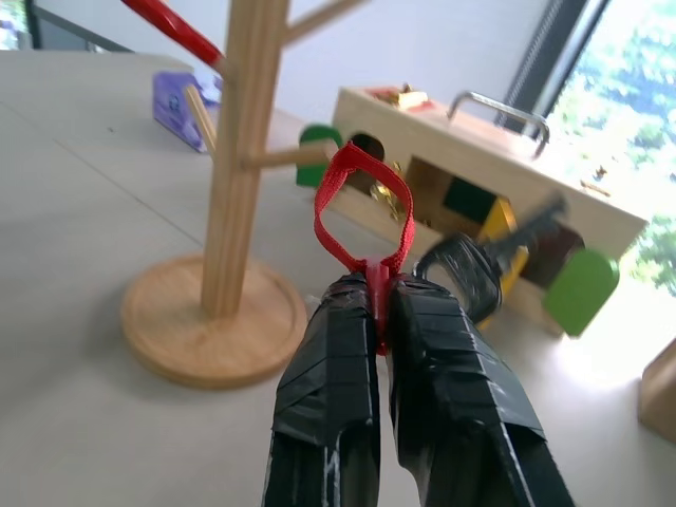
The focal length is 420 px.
Which of the spot at [550, 172] or the spot at [95, 339] is the shorter distance from the camera?
The spot at [95, 339]
Give me the difference in range between the spot at [175, 153] and the spot at [195, 297], the first being farther.
Roughly 20.0 centimetres
Which is closer to where the photo was taken from, the spot at [164, 380] or the spot at [444, 207]?
The spot at [164, 380]
Camera distance of the spot at [252, 395]?
Roughly 26.1 centimetres
Measure how far the spot at [252, 395] and the spot at [175, 153] are from each other.
Roughly 34.9 centimetres
